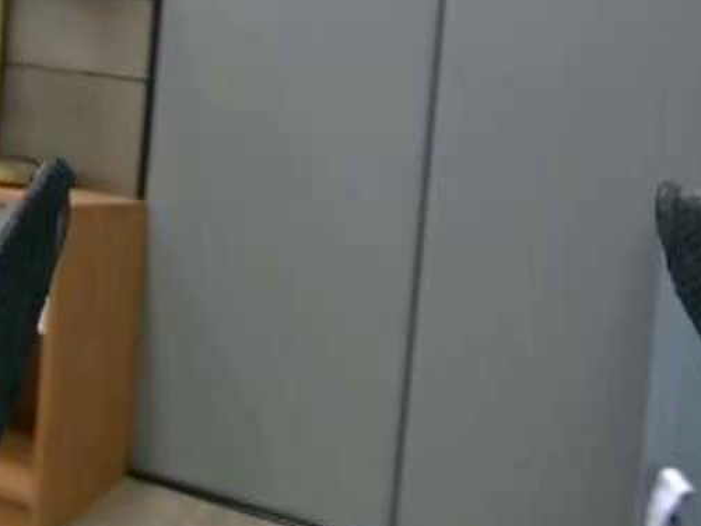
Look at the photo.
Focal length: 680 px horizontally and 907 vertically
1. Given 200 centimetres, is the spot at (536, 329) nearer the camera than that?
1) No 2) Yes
2
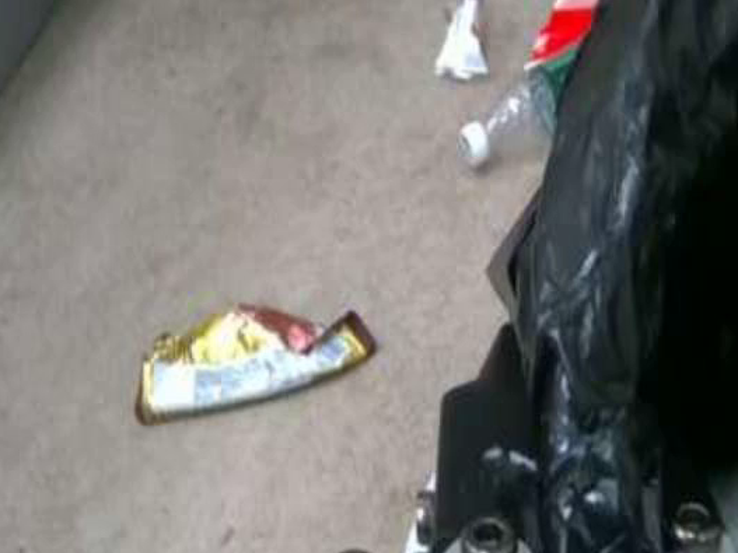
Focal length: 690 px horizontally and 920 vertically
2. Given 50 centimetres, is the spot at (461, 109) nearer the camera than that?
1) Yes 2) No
2
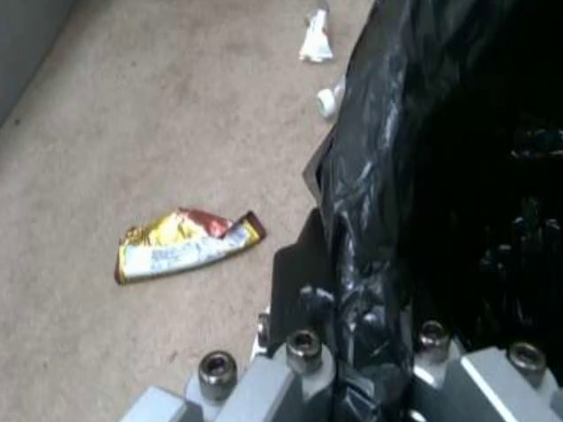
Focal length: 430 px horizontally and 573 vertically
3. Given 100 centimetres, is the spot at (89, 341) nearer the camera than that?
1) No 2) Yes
2
